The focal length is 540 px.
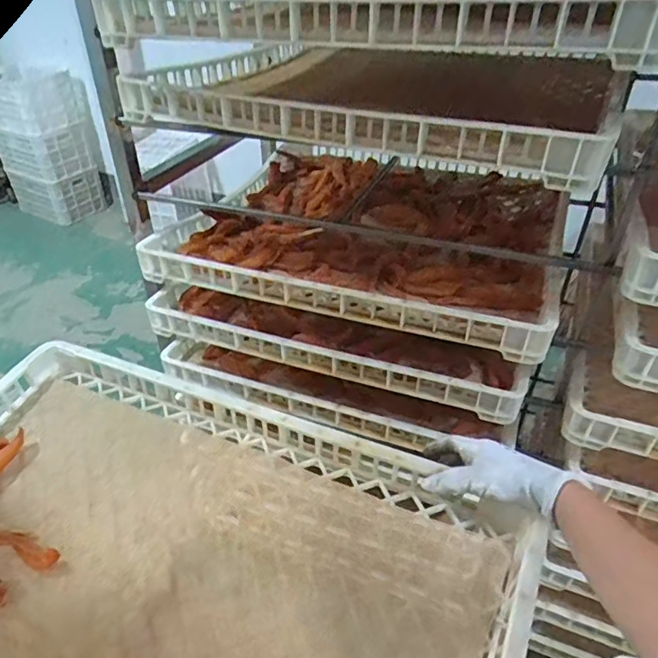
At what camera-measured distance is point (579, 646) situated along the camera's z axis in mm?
1045

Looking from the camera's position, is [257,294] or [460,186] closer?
[257,294]

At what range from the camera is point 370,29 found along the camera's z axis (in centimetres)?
60.9

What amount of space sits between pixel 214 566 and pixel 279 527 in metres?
0.078

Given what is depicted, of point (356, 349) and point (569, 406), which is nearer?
point (569, 406)

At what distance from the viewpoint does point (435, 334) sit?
0.797 meters

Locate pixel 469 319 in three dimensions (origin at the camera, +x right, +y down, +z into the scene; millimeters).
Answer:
(192, -12, 759)

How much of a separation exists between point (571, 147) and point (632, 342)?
270 millimetres

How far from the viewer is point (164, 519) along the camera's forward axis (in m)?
0.557

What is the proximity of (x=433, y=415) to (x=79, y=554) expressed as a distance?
62.7 centimetres

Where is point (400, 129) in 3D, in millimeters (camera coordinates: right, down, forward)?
(85, -241, 675)

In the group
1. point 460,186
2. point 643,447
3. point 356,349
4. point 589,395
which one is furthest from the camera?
point 460,186

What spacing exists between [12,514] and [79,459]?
0.093 m

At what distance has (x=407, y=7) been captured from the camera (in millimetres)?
589

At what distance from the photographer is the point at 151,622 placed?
0.481 metres

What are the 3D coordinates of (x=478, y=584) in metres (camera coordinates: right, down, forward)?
(0.144, 0.249, 0.517)

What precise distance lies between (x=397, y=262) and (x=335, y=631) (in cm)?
59.0

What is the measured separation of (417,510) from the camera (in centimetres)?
56.5

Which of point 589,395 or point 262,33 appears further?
point 589,395

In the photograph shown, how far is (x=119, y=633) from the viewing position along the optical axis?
1.527 ft

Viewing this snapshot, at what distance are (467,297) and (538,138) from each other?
289mm

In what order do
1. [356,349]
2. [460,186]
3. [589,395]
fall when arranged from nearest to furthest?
[589,395]
[356,349]
[460,186]

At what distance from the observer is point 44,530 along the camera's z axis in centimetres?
56.7
